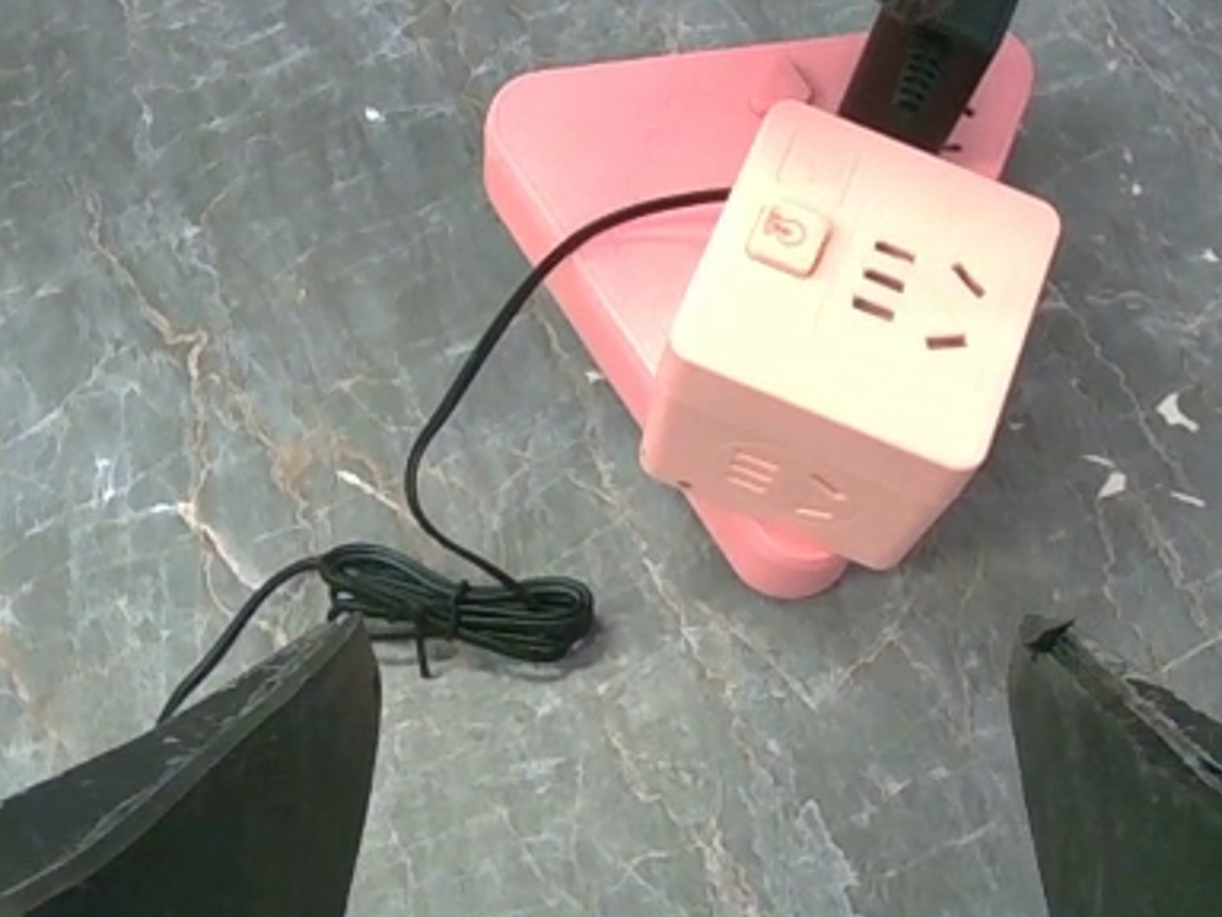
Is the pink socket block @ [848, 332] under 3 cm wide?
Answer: no
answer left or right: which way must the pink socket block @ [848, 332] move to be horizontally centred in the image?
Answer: left
